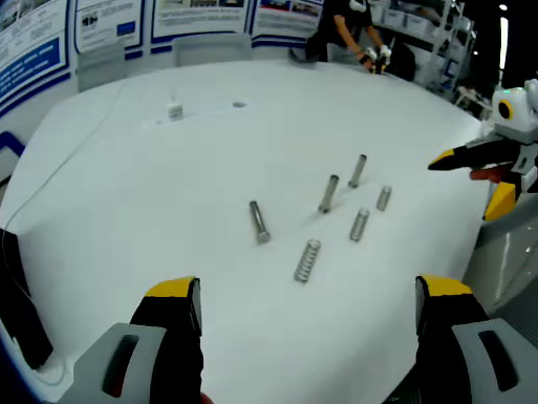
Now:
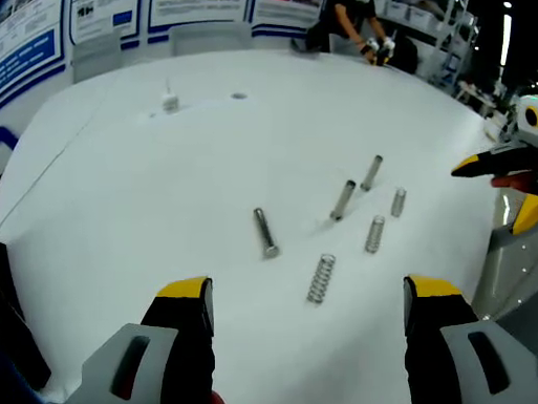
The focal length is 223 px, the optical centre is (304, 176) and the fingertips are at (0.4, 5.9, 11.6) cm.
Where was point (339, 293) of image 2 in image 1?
[323, 274]
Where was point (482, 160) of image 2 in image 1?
[458, 153]
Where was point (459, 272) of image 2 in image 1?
[445, 261]
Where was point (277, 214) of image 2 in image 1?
[270, 207]
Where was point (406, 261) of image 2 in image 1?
[389, 249]
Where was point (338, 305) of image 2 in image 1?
[322, 285]
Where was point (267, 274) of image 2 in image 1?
[259, 258]
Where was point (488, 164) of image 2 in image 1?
[463, 157]
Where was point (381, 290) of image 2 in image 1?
[363, 272]
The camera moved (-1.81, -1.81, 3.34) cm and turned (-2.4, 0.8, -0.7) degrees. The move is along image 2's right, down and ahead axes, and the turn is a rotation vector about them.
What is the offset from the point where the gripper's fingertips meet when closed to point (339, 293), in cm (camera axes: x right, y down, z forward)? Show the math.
Match in image 1: (323, 274)
Lens distortion: too large to triangulate
Depth ~ 20.0 cm
Right of the camera ~ 3.5 cm
Down from the camera ~ 11.7 cm
From the fingertips = (right, down, depth) - fingertips = (3.5, 11.7, 20.0) - (0.4, 5.9, 11.6) = (3.1, 5.8, 8.4) cm
Is that point where the fingertips would close? no
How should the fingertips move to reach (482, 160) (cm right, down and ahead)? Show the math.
Match in image 1: (458, 153)
Lens distortion: too large to triangulate
Depth ~ 20.1 cm
Right of the camera ~ 21.2 cm
Down from the camera ~ -1.9 cm
From the fingertips = (right, down, depth) - fingertips = (21.2, -1.9, 20.1) - (0.4, 5.9, 11.6) = (20.8, -7.8, 8.5) cm
Is that point where the fingertips would close? no
